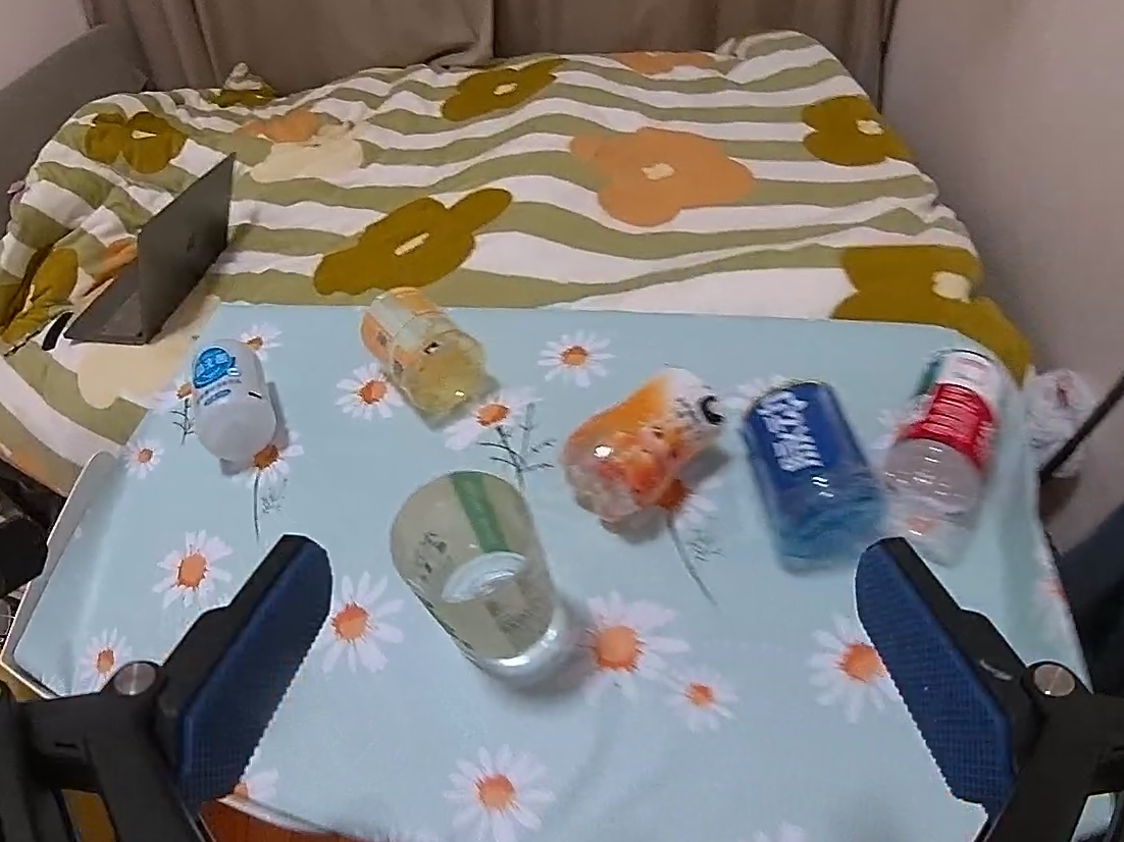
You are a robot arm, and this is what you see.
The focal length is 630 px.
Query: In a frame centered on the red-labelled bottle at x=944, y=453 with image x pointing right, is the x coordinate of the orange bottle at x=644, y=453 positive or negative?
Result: Negative
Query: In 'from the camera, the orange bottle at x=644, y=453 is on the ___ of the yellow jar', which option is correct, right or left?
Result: Right
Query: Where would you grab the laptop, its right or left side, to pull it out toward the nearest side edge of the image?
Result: Left
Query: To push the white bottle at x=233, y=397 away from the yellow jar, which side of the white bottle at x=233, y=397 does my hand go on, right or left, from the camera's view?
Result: Right
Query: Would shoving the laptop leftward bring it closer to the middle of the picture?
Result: No
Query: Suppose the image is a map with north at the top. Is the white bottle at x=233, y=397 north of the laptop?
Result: No
